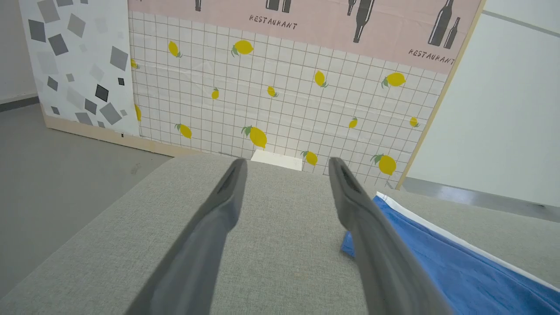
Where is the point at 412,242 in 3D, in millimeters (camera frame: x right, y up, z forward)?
(189, -131, 294)

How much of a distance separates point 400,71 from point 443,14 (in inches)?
8.63

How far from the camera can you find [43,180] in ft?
2.553

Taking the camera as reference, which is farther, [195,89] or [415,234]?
[195,89]

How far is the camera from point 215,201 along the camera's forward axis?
0.083 meters

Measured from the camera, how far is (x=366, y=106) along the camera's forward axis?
84.4 centimetres

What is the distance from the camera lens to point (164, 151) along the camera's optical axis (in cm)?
104.3

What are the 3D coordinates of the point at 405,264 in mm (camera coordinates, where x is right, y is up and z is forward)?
(35, -31, 57)

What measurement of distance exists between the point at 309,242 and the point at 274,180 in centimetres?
14.9

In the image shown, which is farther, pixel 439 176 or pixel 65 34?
pixel 439 176

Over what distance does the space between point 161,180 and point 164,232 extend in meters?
0.135

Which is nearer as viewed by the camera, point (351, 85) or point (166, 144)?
point (351, 85)

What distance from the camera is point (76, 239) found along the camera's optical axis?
0.823ft

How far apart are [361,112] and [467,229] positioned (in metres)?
0.577

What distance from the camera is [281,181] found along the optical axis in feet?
1.328

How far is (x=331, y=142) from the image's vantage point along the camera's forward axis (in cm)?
92.3

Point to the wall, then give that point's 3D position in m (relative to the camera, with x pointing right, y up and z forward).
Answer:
(284, 110), at (0.026, 0.163, 0.890)

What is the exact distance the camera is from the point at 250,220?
0.299 m
